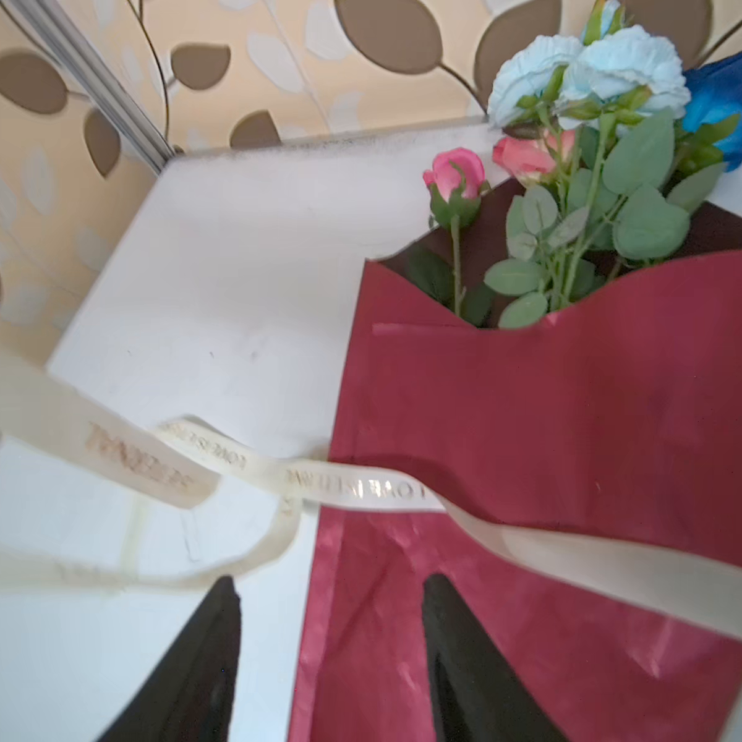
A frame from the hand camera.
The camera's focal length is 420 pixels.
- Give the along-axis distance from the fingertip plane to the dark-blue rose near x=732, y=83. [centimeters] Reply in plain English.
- The fingertips would draw level with the dark-blue rose near x=732, y=83 after a forward move of 23.1 centimeters.
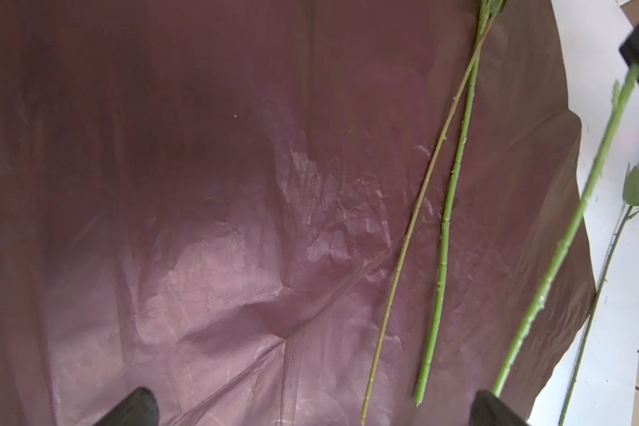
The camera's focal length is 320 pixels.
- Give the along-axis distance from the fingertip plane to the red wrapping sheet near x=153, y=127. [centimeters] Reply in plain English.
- The fingertips would draw level with the red wrapping sheet near x=153, y=127 after a forward move of 10.3 centimeters.
